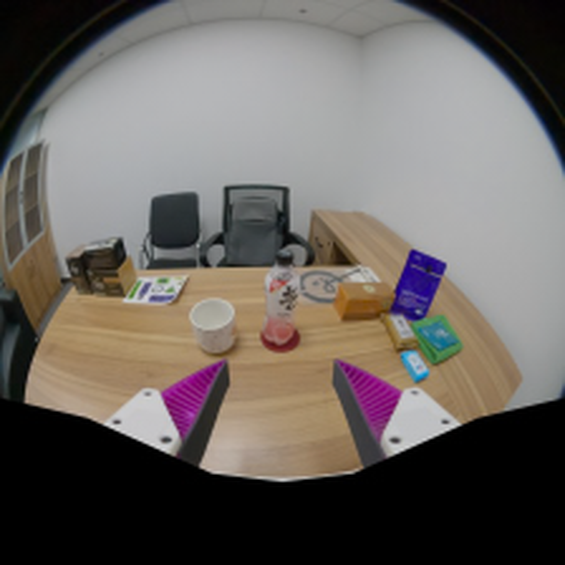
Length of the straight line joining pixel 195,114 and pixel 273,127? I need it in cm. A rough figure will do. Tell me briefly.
The distance separating pixel 195,114 and pixel 273,127 is roughly 62 cm.
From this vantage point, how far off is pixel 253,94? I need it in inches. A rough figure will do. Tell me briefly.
The z-distance from the camera to pixel 253,94 is 46 in.
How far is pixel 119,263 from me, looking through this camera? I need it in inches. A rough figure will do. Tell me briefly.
Pixel 119,263 has a depth from the camera of 20 in.
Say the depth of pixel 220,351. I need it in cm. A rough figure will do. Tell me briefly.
Pixel 220,351 lies at roughly 43 cm from the camera.
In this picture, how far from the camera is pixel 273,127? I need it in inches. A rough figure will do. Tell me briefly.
Along the camera's viewing axis, pixel 273,127 is 53 in out.
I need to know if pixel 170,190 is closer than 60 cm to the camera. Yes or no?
no
